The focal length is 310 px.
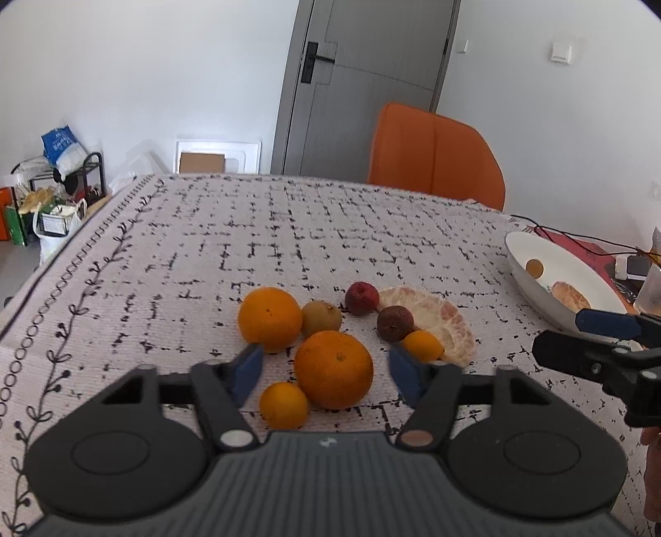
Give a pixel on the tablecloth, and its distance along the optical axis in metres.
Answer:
[288,231], 0.314 metres

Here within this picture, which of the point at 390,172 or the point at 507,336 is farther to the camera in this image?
the point at 390,172

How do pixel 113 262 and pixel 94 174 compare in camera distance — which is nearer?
pixel 113 262

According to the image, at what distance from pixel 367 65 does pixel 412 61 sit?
10.63 inches

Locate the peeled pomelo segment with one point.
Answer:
(434, 322)

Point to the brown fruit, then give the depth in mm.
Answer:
(321, 318), 191 mm

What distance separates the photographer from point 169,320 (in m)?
0.18

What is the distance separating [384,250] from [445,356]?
0.461 ft

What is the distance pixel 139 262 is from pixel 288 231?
150mm

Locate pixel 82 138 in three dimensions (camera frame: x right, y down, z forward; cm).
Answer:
(-140.3, -79.0, 120.0)

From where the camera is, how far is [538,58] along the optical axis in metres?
0.79

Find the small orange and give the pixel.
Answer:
[283, 405]

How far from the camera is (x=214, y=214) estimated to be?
316 mm

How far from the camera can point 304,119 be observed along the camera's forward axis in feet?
4.88

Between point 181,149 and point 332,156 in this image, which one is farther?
point 332,156

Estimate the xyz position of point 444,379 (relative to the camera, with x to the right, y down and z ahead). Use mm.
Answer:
(35, 31, 86)

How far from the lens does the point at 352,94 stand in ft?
4.76

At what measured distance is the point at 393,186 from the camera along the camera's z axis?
697mm

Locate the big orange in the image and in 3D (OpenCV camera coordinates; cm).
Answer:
[332,368], at (0.2, 4.5, 14.7)

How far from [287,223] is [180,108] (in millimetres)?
1467

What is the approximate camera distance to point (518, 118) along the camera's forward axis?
3.259 ft

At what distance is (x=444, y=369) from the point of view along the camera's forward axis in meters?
0.09
